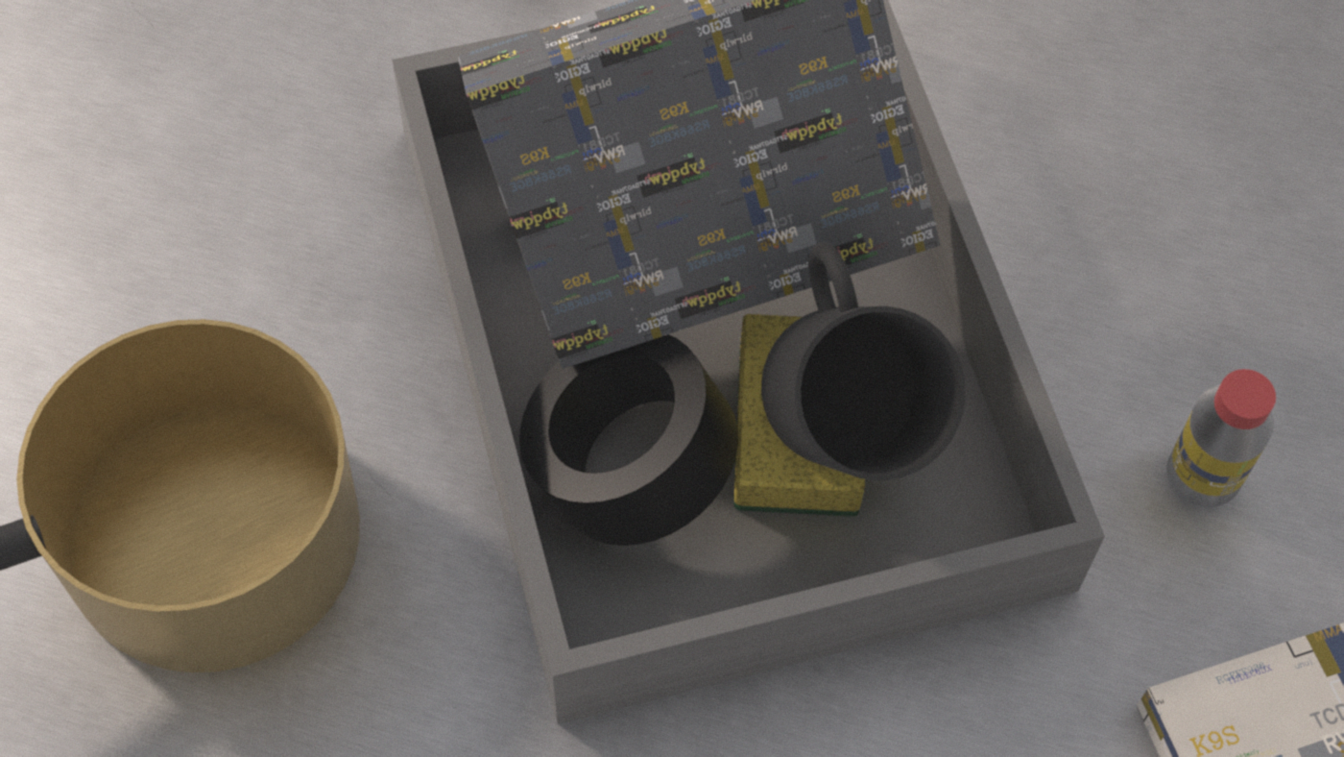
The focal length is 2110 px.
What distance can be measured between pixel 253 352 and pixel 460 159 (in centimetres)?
21.5

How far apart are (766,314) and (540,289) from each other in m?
0.177

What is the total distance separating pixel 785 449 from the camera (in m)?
1.173

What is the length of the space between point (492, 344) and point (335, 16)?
0.267 metres

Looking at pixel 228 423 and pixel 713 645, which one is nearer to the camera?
pixel 713 645

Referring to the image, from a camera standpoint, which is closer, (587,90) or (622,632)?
(587,90)

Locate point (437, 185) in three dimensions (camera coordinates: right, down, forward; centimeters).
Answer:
(-13.5, -11.1, 121.0)

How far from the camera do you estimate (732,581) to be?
3.852ft

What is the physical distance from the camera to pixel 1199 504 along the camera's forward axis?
1.203 metres

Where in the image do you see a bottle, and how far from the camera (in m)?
(1223, 439), 1.141 m

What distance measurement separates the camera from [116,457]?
120.3 cm

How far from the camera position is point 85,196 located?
1.291 metres

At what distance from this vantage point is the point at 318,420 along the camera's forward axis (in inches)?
46.43

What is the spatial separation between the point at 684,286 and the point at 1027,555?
23.4 cm

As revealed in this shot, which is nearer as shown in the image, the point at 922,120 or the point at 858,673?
the point at 858,673

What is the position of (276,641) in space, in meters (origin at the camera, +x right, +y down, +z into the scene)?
(-0.214, 0.142, 1.140)

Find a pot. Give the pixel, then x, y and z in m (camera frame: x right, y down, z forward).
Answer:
(190, 495), at (-0.273, 0.066, 1.193)

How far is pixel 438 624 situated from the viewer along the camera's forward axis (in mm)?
1162

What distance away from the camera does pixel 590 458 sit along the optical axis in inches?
47.59
